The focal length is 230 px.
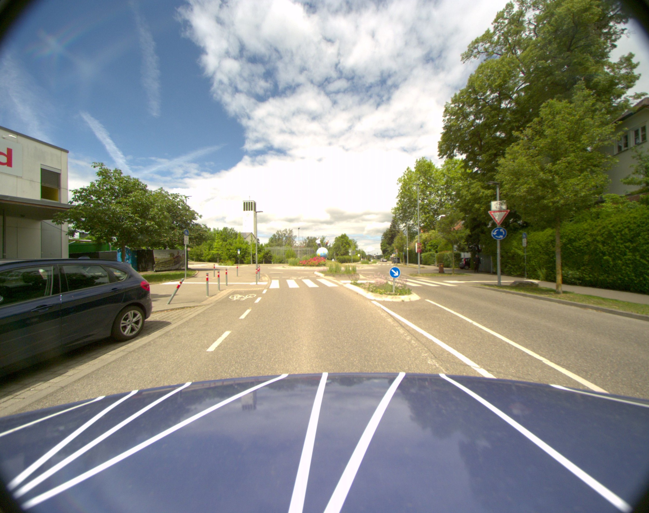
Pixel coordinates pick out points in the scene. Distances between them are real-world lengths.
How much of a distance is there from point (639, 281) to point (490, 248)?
35.2 feet

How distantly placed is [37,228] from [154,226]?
12.2 meters

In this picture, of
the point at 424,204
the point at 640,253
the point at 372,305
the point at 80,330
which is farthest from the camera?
the point at 424,204

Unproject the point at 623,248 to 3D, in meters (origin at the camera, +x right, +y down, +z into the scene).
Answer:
(12.60, -0.43, 9.66)

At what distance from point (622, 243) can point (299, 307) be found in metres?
13.9

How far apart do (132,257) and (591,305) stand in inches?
1119

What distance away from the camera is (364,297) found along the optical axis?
28.6 feet

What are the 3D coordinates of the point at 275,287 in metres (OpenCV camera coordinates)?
(-2.72, 1.54, 12.39)

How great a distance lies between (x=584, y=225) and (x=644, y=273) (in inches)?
157

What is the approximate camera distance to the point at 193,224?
23.0 meters

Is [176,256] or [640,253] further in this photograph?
[176,256]

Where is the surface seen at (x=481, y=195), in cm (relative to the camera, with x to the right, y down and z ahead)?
(1220, -495, 1780)

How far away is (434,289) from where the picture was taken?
11.5m

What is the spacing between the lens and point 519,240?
16.7 m

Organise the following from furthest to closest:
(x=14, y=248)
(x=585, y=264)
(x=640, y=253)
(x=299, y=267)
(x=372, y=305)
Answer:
(x=299, y=267)
(x=14, y=248)
(x=585, y=264)
(x=640, y=253)
(x=372, y=305)

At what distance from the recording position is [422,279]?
17095 mm

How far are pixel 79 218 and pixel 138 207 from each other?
8.65 feet

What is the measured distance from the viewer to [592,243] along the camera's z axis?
11.1 metres

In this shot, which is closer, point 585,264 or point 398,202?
point 585,264

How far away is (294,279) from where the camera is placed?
16267 millimetres

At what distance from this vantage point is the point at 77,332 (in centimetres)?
343

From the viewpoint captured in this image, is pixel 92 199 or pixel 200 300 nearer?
pixel 200 300

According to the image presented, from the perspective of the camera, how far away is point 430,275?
19527 mm
